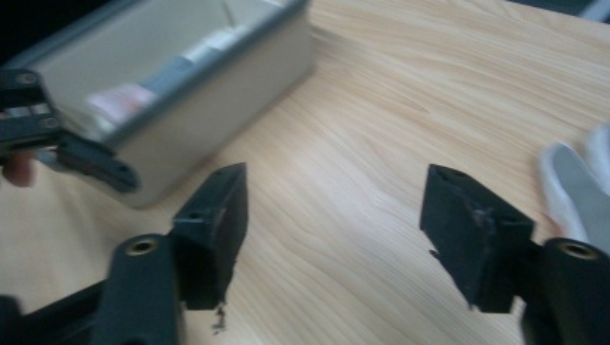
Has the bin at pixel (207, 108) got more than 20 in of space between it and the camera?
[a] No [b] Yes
a
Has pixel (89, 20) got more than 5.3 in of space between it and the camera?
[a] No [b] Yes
b
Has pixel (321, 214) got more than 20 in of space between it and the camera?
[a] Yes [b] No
b
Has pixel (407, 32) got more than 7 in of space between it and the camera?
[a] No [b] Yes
b
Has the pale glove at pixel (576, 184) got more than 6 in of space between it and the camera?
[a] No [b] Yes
b
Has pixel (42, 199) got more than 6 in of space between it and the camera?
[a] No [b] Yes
b
